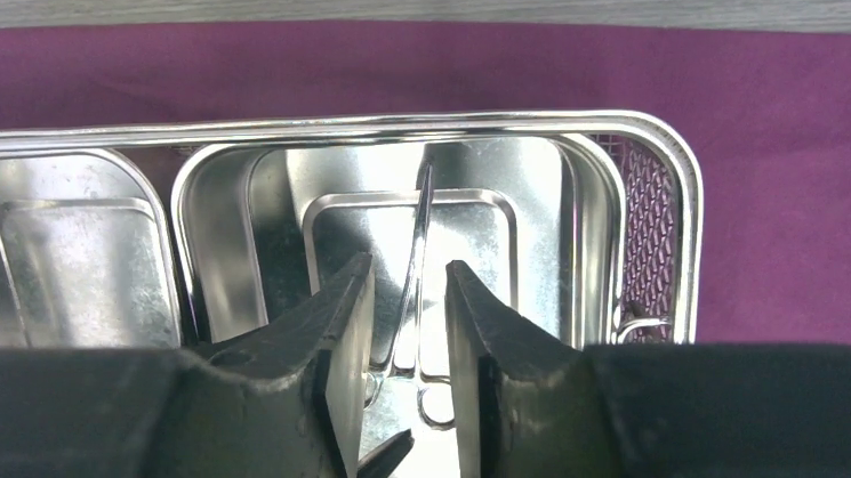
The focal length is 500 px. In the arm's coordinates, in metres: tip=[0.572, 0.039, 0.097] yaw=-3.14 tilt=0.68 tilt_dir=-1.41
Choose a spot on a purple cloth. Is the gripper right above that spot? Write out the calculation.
Purple cloth: at (784, 104)
Where the gripper would land: (429, 220)
Error right in the picture ≈ 0.138 m
Error up in the picture ≈ 0.051 m
Picture right, in the arm's axes = (cos(yaw), sin(yaw)) = (cos(-3.14), sin(-3.14)) = (-1.000, -0.002)
Picture up, in the arm's axes = (-sin(yaw), cos(yaw)) = (0.002, -1.000)
Move = error right × picture right + error up × picture up = 0.138 × (-1.000, -0.002) + 0.051 × (0.002, -1.000) = (-0.138, -0.051) m
New position = tip + move = (0.572, 0.039) + (-0.138, -0.051) = (0.434, -0.012) m
Distance to move = √((-0.138)² + (-0.051)²) = 0.147 m
Lined up (within 0.02 m)? 0.147 ≥ 0.02, so no
